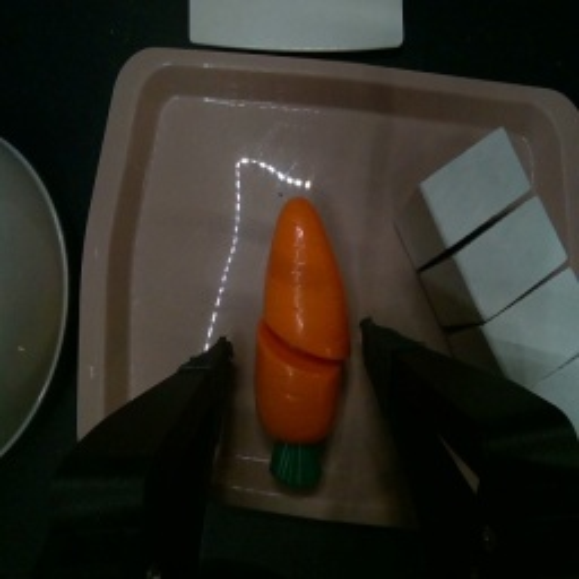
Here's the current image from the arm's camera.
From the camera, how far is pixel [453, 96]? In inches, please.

6

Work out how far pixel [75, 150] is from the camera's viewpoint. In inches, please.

6

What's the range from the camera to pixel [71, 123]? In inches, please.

6

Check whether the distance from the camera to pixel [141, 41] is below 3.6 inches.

Nope

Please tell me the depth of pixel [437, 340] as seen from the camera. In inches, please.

6

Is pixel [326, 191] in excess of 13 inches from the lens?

Nope

